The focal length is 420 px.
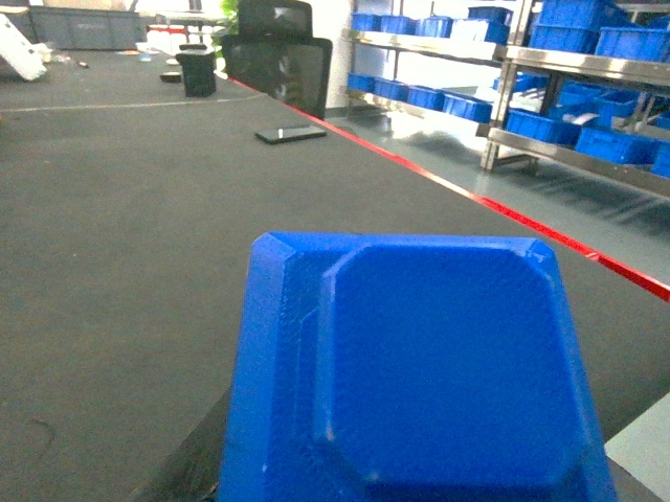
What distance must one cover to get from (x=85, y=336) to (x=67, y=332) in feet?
0.06

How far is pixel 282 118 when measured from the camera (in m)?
1.21

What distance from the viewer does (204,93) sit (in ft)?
4.68

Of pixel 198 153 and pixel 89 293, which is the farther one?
pixel 198 153

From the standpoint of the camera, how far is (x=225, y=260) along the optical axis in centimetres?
53.4

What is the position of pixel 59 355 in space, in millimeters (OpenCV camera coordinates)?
(-255, 84, 378)

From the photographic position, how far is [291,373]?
62 mm

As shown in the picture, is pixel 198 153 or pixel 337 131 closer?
pixel 198 153

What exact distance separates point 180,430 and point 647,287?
588 millimetres

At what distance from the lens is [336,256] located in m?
0.07

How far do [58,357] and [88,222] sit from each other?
0.29 metres

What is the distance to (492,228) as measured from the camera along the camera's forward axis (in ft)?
2.17

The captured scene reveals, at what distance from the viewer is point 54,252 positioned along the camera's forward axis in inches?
20.89

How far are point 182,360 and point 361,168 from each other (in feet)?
1.96

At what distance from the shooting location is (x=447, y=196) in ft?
2.54

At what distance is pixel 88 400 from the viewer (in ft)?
1.11

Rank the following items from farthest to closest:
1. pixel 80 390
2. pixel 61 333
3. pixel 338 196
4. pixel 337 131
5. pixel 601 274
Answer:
pixel 337 131 > pixel 338 196 > pixel 601 274 > pixel 61 333 > pixel 80 390

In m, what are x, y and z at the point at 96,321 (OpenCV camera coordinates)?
(-0.246, 0.060, 0.421)

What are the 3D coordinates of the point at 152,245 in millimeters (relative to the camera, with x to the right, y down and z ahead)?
(-253, -22, 559)

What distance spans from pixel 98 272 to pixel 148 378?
20.2 cm

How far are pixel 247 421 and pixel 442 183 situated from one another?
830 millimetres

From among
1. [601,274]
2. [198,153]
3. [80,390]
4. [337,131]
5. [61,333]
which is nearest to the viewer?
[80,390]

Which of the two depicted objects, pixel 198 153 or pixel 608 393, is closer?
pixel 608 393
